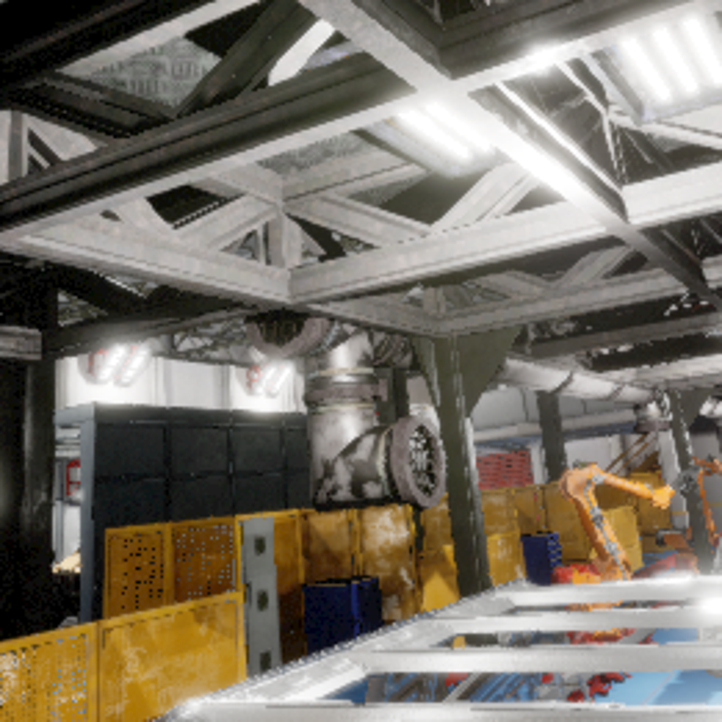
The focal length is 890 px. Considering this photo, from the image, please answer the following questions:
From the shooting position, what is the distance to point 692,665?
225 centimetres

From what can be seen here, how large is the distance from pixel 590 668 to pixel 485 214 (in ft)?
8.87

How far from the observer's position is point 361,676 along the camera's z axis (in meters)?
2.67

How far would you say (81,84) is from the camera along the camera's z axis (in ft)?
10.9

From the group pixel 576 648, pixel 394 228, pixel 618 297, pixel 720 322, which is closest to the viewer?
pixel 576 648

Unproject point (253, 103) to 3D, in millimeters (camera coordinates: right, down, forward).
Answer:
(-360, -876, 2874)

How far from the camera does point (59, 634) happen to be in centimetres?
791

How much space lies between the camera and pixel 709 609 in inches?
111

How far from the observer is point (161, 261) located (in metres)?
4.35

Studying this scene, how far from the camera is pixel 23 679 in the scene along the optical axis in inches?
300

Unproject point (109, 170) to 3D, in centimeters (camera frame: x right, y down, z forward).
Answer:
(-93, -73, 324)

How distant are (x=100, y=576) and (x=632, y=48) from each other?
15561 millimetres

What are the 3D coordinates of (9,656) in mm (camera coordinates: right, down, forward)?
(-2736, 2220, 7519)

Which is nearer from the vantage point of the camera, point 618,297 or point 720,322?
point 618,297

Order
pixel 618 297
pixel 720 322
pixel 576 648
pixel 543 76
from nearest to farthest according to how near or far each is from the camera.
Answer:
pixel 576 648, pixel 543 76, pixel 618 297, pixel 720 322

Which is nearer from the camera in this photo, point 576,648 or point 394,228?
point 576,648

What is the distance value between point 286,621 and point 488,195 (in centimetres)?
1045

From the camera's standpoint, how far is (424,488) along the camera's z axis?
5.87 metres

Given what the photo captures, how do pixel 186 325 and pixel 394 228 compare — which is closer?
pixel 394 228

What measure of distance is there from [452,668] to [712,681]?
352 inches

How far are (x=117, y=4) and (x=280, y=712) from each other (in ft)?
8.35

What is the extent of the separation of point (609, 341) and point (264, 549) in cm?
609

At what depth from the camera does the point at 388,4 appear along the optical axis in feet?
7.48
